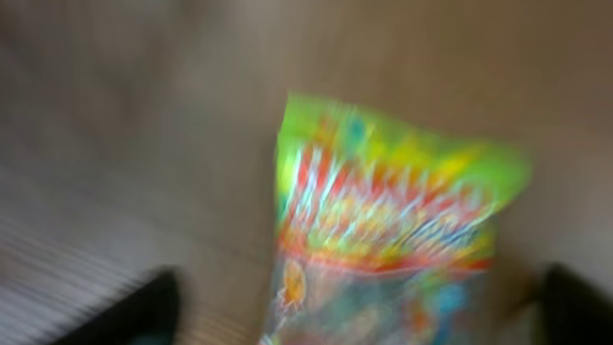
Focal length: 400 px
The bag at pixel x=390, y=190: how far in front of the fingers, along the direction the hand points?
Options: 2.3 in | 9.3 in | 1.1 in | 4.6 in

4.6 in

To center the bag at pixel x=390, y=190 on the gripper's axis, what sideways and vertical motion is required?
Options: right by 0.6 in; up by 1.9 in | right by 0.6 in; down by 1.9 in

right by 0.6 in; down by 1.9 in

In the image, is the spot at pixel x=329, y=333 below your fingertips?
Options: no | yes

yes

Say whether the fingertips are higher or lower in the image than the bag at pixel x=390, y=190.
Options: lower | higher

lower

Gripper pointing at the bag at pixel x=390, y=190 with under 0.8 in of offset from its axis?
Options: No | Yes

No

